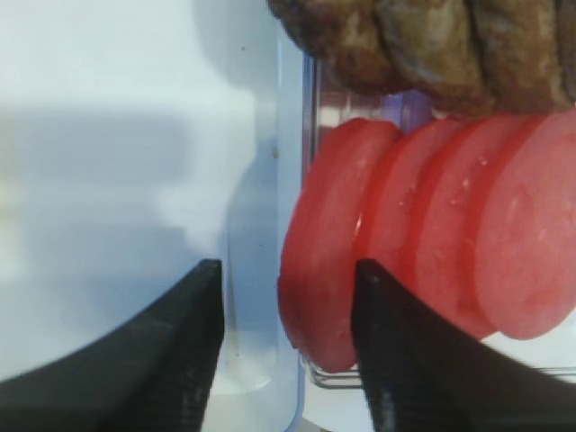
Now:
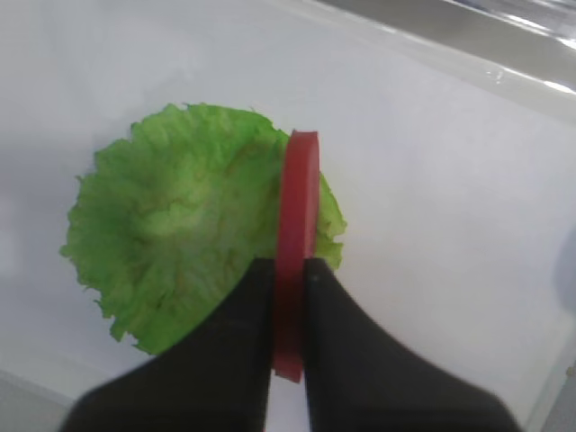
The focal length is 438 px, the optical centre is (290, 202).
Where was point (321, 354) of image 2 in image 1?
on the gripper
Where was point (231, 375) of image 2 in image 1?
on the gripper
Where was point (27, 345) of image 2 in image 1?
out of view
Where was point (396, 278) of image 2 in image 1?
[27, 128]
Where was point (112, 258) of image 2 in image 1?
out of view
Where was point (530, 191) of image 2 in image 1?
out of view
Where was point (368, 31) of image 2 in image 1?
out of view
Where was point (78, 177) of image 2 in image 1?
out of view
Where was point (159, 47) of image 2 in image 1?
out of view
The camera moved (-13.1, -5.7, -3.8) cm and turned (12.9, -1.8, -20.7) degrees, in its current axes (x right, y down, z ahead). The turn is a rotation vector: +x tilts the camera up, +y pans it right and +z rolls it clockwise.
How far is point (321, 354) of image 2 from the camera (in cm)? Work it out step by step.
In image 1: it moves with the camera, so can't triangulate
Estimated depth ≈ 7.5 cm
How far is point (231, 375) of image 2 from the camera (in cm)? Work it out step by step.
In image 1: it moves with the camera, so can't triangulate
Estimated depth ≈ 6.3 cm
